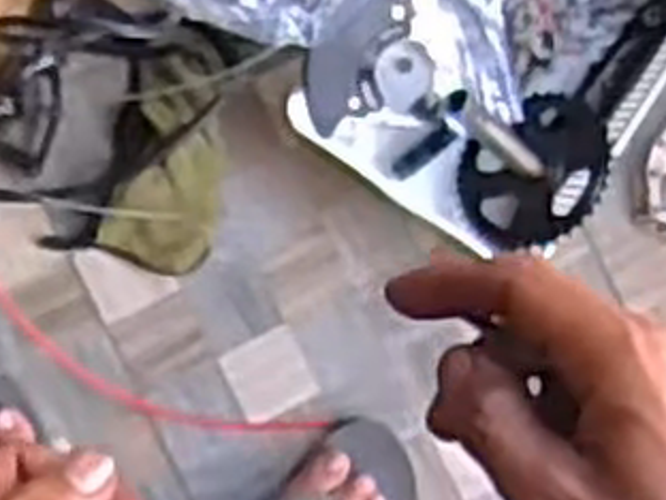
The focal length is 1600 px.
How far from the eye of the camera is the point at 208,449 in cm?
137.3

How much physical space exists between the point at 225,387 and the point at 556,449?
94.5 centimetres

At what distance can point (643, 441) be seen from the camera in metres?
0.423

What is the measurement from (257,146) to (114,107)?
0.413 feet

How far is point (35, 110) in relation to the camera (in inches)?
52.80

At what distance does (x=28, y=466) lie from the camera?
1.602 ft

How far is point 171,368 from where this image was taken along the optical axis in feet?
4.490

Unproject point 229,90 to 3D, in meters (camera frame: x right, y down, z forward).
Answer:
(-0.085, -0.132, 1.328)

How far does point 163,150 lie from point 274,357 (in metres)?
0.198

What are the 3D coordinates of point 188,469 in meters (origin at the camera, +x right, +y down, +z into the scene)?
(-0.120, 0.183, 1.375)

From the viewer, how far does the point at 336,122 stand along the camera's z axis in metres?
1.291

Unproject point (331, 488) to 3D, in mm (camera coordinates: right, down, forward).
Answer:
(0, 195, 1338)

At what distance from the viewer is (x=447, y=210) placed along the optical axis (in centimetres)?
135.9

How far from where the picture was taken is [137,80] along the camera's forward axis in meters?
1.354

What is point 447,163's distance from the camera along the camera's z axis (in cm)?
135.1
